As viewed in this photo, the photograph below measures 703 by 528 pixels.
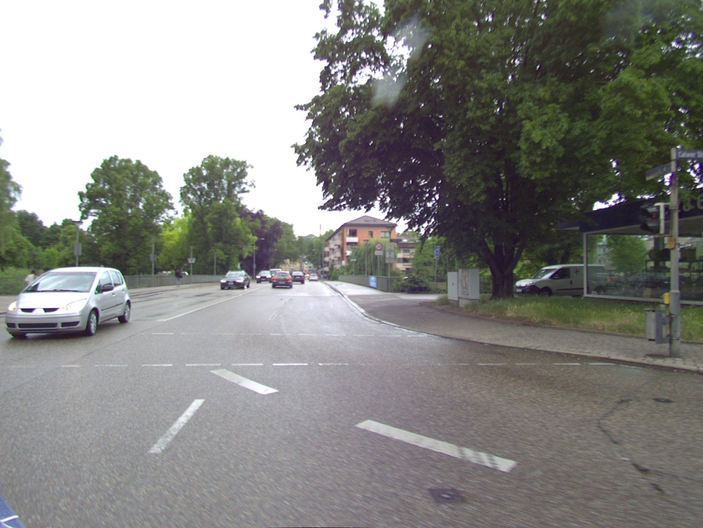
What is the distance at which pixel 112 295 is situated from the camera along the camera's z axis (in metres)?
10.7

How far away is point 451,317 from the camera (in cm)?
1368

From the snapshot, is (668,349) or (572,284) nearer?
(668,349)

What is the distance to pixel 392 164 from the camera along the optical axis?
1824 cm

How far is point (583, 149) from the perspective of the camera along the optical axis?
43.4 feet

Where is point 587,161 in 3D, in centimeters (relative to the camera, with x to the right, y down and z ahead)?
(677, -286, 1314)

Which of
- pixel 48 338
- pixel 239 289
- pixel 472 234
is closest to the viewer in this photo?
pixel 48 338

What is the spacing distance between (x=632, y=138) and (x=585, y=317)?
438cm

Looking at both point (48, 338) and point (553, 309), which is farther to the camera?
point (553, 309)

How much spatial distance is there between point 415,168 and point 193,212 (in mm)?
66594

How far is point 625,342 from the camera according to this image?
372 inches

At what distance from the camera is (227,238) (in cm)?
7490

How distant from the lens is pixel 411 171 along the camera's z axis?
58.0ft

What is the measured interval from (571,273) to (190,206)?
63494 mm

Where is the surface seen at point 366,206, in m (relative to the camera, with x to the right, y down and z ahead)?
(0.57, -2.17, 17.11)

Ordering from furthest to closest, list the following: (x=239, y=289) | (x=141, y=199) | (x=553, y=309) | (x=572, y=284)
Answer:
(x=141, y=199) → (x=239, y=289) → (x=572, y=284) → (x=553, y=309)

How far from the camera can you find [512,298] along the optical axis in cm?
1532

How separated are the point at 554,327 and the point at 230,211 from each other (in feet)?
227

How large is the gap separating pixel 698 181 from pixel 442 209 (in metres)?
7.77

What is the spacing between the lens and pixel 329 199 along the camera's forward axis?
16720mm

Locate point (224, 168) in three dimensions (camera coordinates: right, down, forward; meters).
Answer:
(-22.25, -16.20, 75.41)

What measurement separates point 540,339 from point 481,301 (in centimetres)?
600

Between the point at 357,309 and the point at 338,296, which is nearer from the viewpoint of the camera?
the point at 357,309
